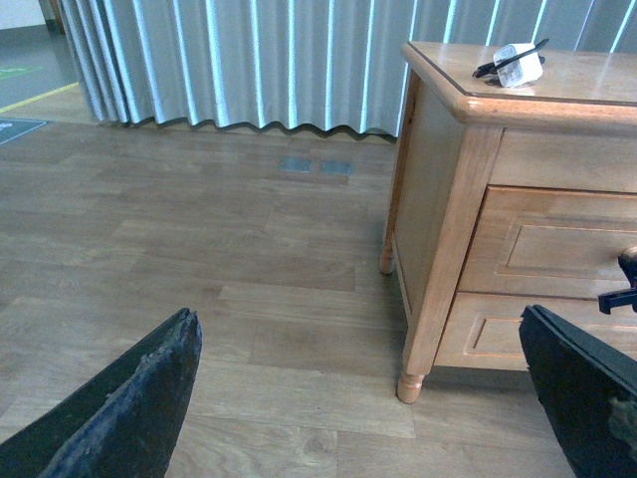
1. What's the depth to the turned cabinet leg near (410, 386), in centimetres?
approximately 65.2 centimetres
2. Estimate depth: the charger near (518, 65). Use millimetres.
approximately 382 millimetres
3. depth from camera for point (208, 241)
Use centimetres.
approximately 109.8 centimetres
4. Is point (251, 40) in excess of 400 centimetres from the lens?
no
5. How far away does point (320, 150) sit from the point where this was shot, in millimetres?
approximately 1734 millimetres
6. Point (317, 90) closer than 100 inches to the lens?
yes
